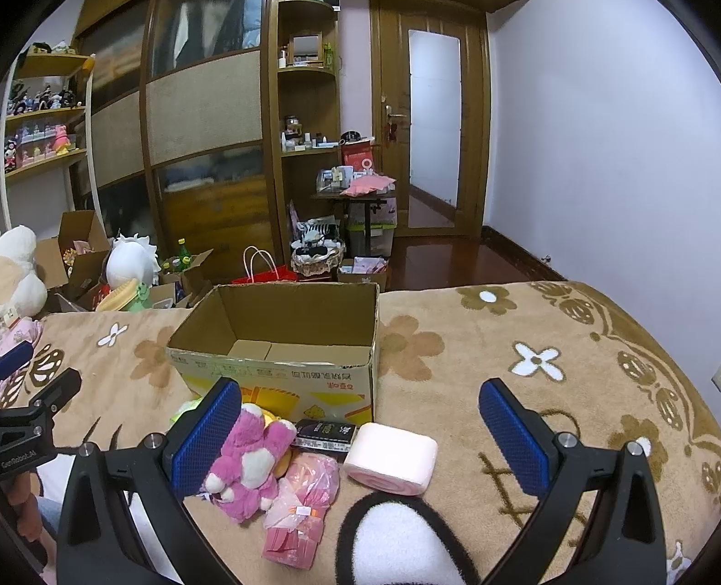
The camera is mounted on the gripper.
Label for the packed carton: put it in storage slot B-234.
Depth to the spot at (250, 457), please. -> about 19.8cm
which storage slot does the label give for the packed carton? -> The label says the packed carton goes in storage slot B-234.
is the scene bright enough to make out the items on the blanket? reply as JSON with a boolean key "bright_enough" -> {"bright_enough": true}
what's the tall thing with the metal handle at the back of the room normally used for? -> It's a door, used for getting in and out of the room.
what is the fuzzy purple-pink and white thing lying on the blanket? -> a plush toy
